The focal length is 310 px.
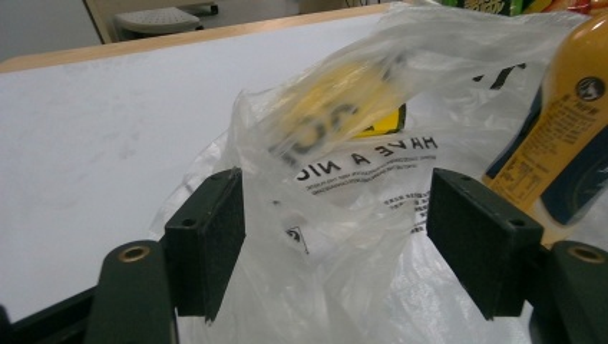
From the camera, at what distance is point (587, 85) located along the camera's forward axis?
13.9 cm

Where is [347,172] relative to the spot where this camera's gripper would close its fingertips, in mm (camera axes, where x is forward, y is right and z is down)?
(130, 24, -7)

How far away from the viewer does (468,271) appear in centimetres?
7.7

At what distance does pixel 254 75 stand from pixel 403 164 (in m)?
0.194

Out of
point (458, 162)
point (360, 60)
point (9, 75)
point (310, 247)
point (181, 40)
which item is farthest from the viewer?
point (181, 40)

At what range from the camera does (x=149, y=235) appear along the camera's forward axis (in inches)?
7.77

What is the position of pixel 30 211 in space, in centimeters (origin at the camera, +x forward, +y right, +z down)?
(20.9, -18.5, 2.7)

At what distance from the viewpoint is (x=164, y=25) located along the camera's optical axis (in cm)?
161.2

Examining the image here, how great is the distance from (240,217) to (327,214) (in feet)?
0.380

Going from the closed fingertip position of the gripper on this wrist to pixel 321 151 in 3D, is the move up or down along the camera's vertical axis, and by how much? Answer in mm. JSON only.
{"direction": "up", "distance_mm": 21}

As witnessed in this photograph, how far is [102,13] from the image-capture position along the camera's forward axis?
46.24 inches

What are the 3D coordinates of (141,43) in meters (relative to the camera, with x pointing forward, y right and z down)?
(0.413, -0.219, -0.172)

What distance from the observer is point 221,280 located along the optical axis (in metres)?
0.081

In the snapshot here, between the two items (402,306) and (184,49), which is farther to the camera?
(184,49)

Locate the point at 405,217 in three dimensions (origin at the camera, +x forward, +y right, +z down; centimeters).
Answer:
(21.4, 6.9, 3.1)

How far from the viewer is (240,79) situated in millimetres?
338

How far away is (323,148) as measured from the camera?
0.200 m

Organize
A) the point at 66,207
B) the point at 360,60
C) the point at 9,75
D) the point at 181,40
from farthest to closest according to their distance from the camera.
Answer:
the point at 181,40
the point at 9,75
the point at 66,207
the point at 360,60

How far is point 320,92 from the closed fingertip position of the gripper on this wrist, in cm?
8.2

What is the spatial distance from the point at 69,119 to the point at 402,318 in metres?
0.314

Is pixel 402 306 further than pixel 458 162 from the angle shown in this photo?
No

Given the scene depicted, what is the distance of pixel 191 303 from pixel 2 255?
7.62 inches

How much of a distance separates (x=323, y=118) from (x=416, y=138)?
0.112 meters

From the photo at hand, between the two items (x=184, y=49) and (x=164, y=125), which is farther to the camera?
(x=184, y=49)

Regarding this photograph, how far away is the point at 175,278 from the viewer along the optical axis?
72mm

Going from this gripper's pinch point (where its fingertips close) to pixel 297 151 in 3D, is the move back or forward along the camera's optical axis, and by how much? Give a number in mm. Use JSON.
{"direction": "forward", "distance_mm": 82}

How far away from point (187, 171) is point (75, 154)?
0.321 feet
